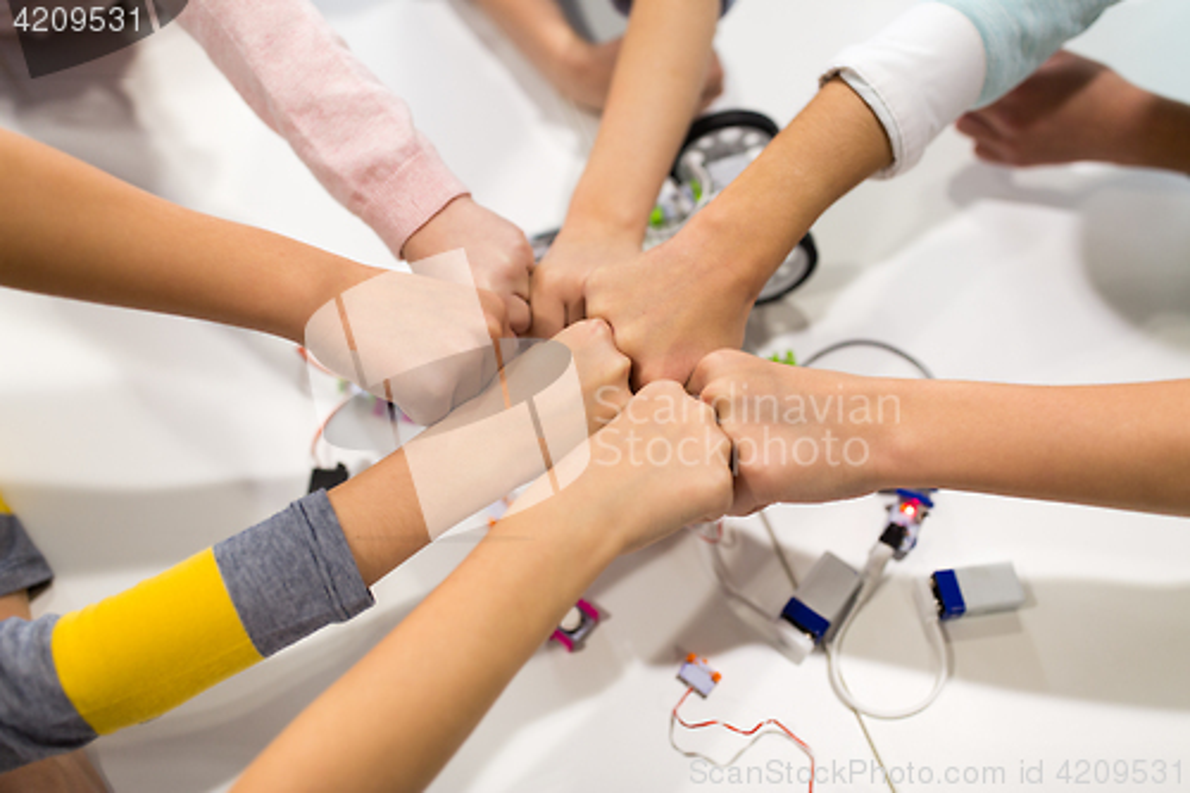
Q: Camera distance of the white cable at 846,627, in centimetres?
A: about 49.4 centimetres
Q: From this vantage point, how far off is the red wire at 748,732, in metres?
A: about 0.472 metres
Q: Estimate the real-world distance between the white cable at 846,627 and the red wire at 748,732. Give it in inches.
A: about 3.3 inches
